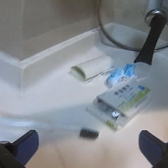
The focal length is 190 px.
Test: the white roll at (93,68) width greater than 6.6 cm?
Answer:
No.
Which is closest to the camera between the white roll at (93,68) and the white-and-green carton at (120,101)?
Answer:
The white-and-green carton.
